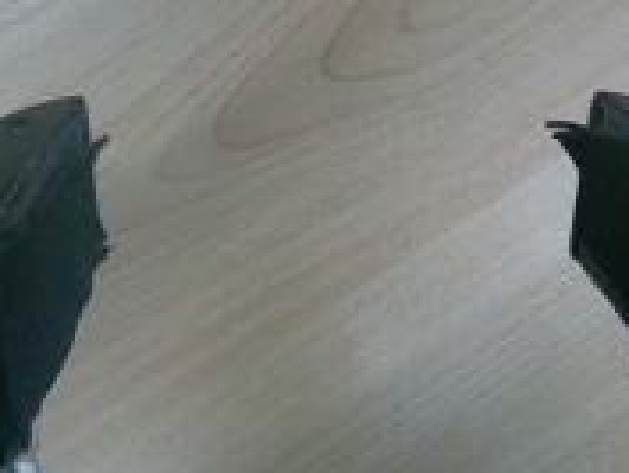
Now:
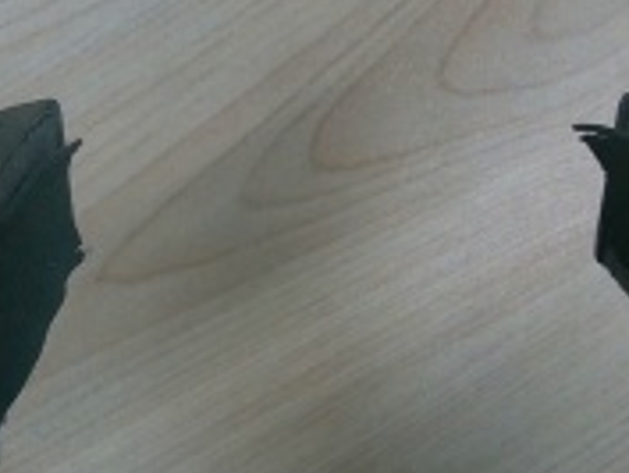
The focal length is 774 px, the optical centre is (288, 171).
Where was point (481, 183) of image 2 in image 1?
[363, 155]
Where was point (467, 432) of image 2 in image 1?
[359, 368]
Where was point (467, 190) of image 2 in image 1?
[351, 161]
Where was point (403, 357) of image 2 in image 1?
[301, 305]
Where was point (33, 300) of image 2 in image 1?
on the gripper
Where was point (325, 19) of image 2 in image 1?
[224, 20]
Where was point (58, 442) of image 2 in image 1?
hidden
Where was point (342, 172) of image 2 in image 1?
[243, 149]
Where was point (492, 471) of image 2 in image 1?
[382, 401]
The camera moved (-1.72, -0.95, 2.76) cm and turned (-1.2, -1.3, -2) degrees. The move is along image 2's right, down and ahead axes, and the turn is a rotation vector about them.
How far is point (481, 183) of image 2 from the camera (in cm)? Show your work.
In image 1: (363, 155)
Lens distortion: small
With the camera's turn undone = (363, 155) rotated by (1.2, 1.3, 2) degrees = (382, 142)
Shift in x = 382 − 481 = -99 px
Pixels from centre = 382 − 288 = 94 px
Depth = (focal length × move right − pixels from centre × move ahead) ÷ shift = (774 × (-1.72) − 94 × 2.76) ÷ (-99) = (-1331.28 − 259.44) ÷ (-99) = -1590.72 ÷ (-99) = 16.1 cm
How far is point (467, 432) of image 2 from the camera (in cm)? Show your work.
In image 1: (359, 368)
Lens distortion: small
With the camera's turn undone = (359, 368) rotated by (1.2, 1.3, 2) degrees = (370, 354)
Shift in x = 370 − 467 = -97 px
Pixels from centre = 370 − 288 = 82 px
Depth = (focal length × move right − pixels from centre × move ahead) ÷ shift = (774 × (-1.72) − 82 × 2.76) ÷ (-97) = (-1331.28 − 226.32) ÷ (-97) = -1557.6 ÷ (-97) = 16.1 cm
